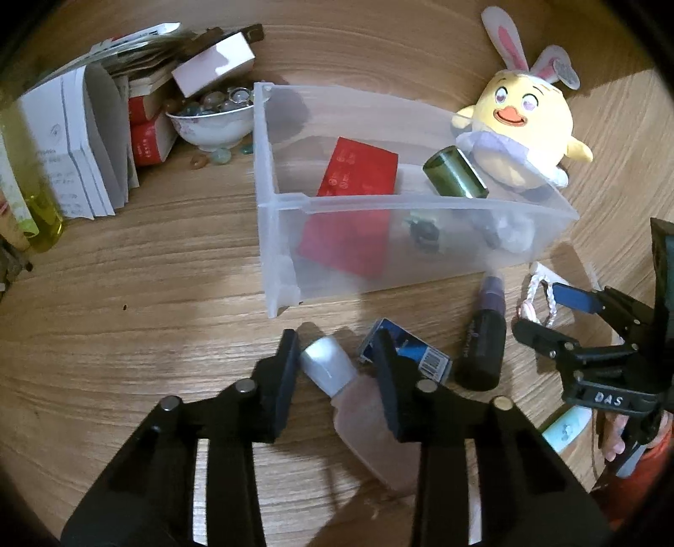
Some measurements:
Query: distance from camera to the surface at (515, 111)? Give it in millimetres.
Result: 217 millimetres
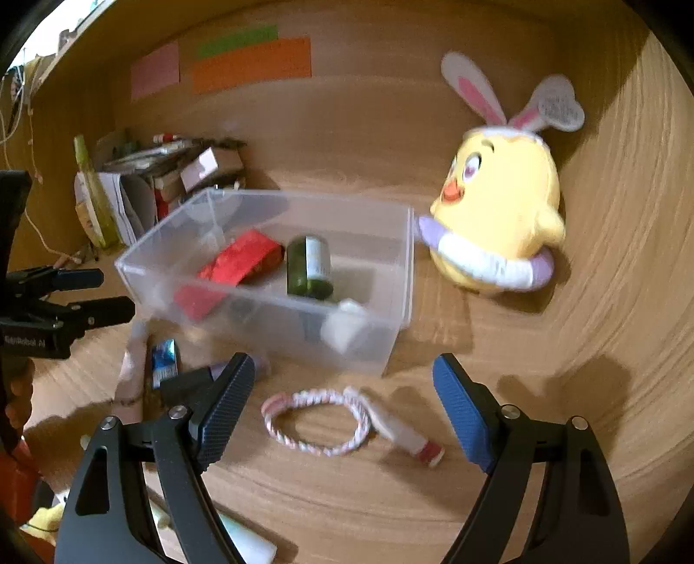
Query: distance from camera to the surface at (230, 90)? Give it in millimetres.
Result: 296 millimetres
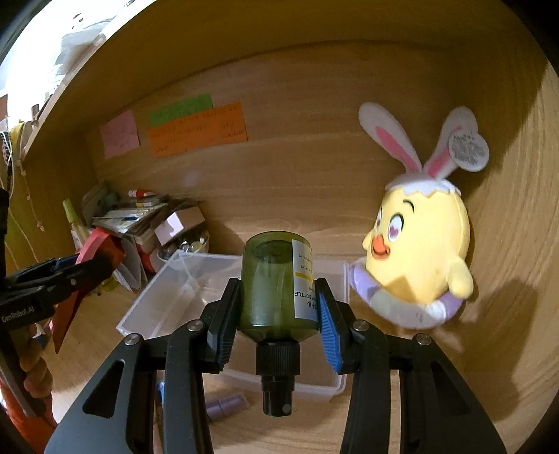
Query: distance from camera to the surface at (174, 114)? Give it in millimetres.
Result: 307 millimetres
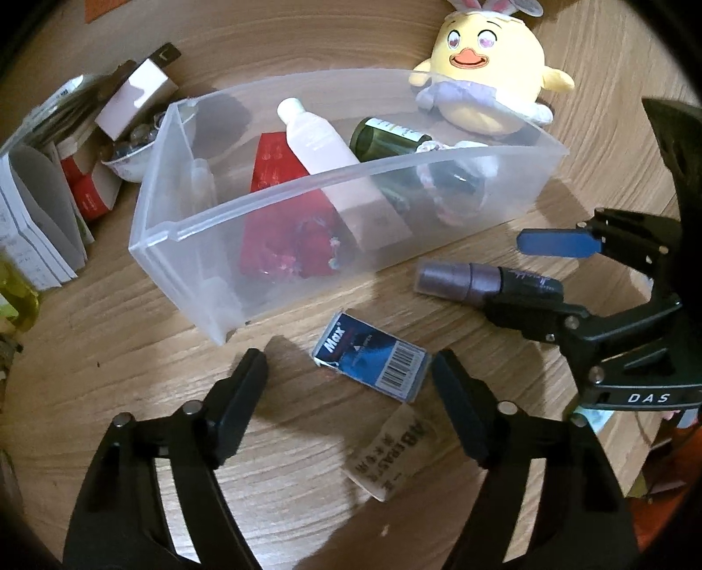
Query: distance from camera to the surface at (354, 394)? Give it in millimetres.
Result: 116 millimetres
